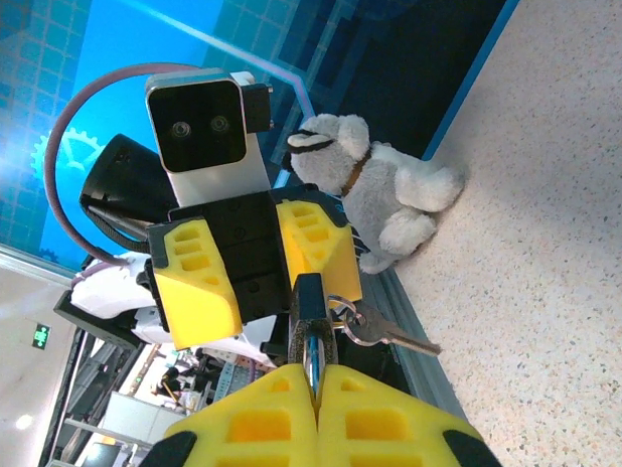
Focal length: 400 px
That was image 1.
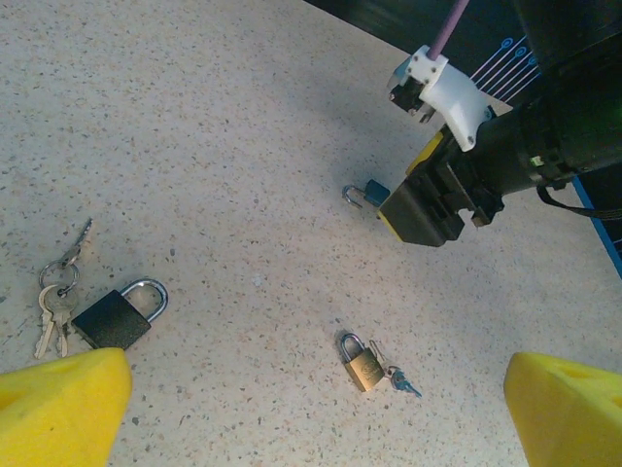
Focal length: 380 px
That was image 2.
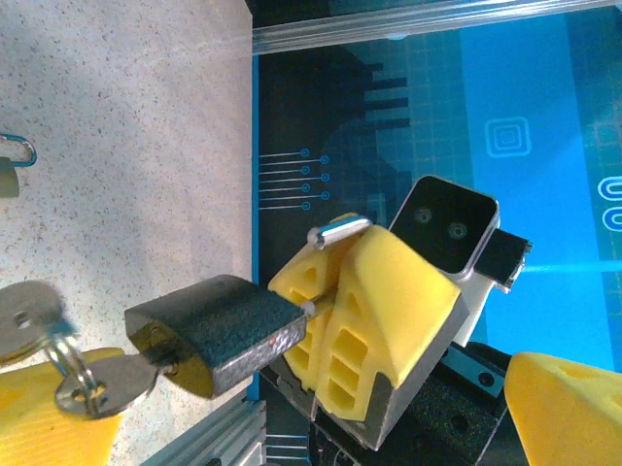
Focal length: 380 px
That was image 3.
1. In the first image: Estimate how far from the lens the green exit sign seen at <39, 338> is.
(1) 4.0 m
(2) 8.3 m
1
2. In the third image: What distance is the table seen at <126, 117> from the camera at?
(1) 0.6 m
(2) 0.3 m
2
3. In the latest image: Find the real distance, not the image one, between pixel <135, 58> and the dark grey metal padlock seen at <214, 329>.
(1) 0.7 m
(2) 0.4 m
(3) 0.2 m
2
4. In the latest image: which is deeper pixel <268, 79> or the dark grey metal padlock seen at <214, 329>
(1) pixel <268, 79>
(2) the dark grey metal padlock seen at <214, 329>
1
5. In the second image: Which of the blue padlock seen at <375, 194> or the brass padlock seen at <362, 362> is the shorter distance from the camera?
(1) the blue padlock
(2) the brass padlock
2
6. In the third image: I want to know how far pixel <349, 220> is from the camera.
0.1 m
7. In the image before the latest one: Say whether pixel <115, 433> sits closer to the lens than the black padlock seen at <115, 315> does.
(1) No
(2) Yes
2
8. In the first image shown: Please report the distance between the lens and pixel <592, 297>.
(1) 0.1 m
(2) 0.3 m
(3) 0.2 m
2
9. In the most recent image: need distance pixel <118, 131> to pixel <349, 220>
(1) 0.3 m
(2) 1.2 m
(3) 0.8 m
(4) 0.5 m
1
